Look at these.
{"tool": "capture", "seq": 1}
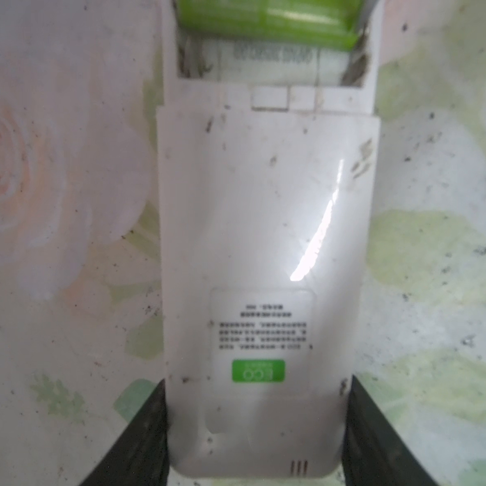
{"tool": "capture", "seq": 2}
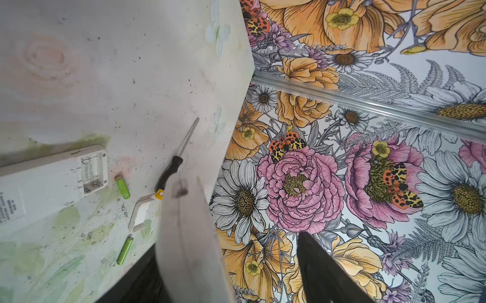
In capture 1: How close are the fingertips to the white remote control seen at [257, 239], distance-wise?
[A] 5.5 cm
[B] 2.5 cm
A
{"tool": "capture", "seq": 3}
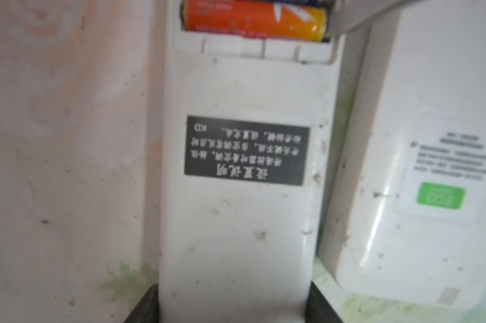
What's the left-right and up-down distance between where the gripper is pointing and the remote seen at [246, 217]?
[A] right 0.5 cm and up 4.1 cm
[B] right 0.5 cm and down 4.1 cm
A
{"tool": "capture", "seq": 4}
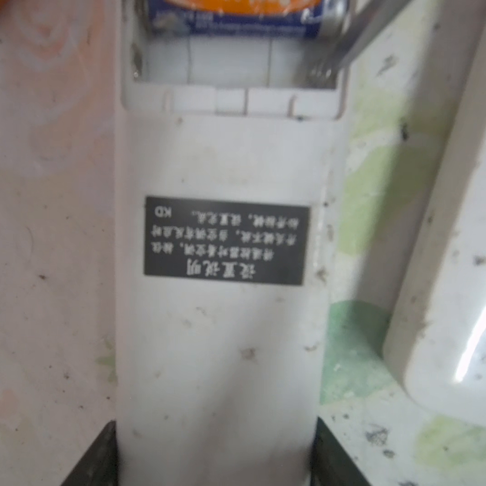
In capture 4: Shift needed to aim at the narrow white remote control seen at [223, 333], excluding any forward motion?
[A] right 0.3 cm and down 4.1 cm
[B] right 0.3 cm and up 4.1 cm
B
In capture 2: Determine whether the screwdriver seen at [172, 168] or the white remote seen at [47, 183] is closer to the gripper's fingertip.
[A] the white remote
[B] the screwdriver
A
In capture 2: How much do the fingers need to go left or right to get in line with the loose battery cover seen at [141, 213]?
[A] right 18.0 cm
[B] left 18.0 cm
B
